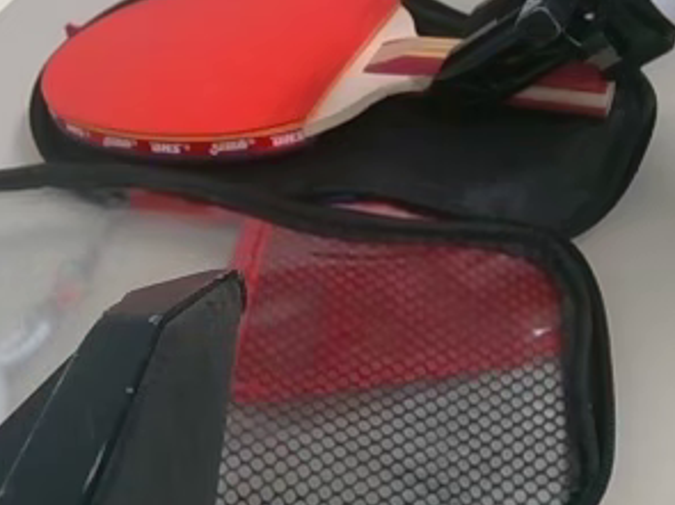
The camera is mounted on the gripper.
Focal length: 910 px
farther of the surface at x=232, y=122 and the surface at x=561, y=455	The surface at x=232, y=122.
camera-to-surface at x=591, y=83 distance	33.5 cm.
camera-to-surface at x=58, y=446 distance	6.7 cm.
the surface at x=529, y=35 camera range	31.0 cm.
